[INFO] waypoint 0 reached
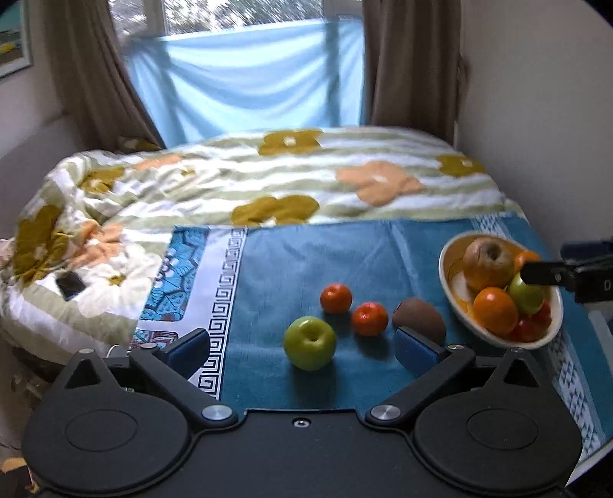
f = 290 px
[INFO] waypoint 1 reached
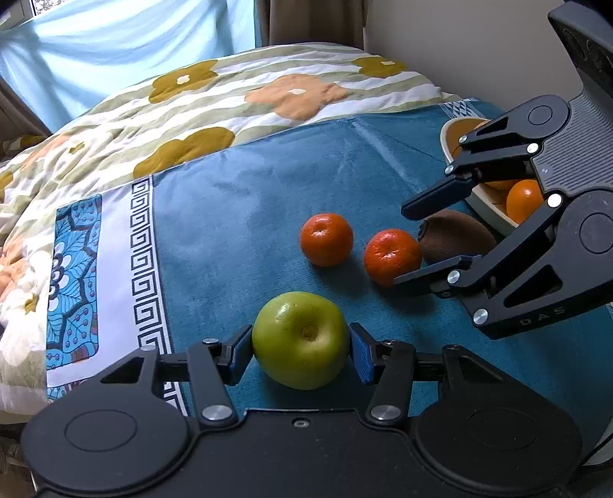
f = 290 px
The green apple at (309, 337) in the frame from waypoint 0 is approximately 2.0 inches in width.
